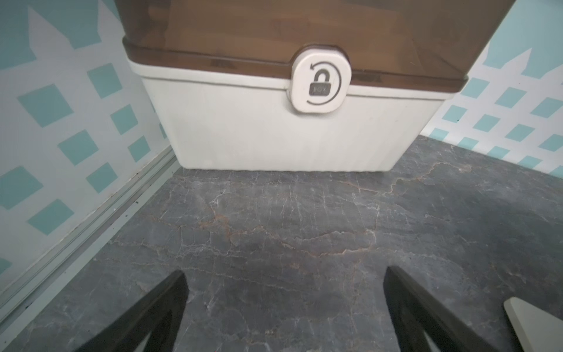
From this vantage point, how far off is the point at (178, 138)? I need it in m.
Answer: 0.219
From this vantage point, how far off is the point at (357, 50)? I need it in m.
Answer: 0.165
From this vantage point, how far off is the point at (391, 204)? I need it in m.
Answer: 0.273
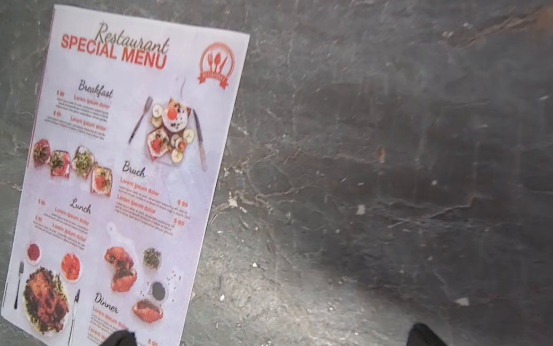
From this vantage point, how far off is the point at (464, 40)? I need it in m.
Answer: 0.139
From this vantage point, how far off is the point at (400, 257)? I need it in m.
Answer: 0.144
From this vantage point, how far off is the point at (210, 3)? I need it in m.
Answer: 0.175
